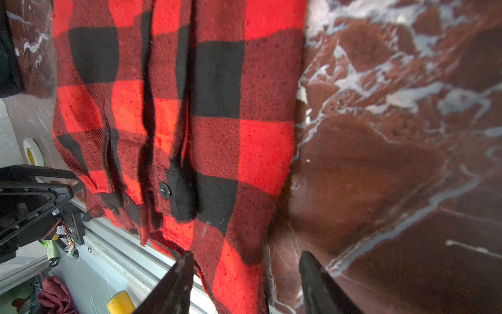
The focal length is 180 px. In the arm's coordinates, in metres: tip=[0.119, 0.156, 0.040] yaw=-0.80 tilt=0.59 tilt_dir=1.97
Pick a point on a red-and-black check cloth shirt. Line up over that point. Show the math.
Red-and-black check cloth shirt: pixel (178, 75)
Going straight down, the gripper lands at: (257, 239)
Gap right in the image ≈ -0.056 m
Gap up in the image ≈ 0.091 m
Image right, in the arm's axes = (cos(yaw), sin(yaw)) = (cos(-0.80), sin(-0.80)) = (0.697, -0.717)
Image up, in the arm's axes = (-sin(yaw), cos(yaw)) = (0.717, 0.697)
Move = gap right × image right + gap up × image up = -0.056 × (0.697, -0.717) + 0.091 × (0.717, 0.697) = (0.026, 0.104) m
Target = tip + move = (0.119, 0.156) + (0.026, 0.104) = (0.145, 0.260) m
Length of the move = √(0.026² + 0.104²) = 0.107 m
Lined up before the move (within 0.02 m)? 0.107 ≥ 0.02, so no
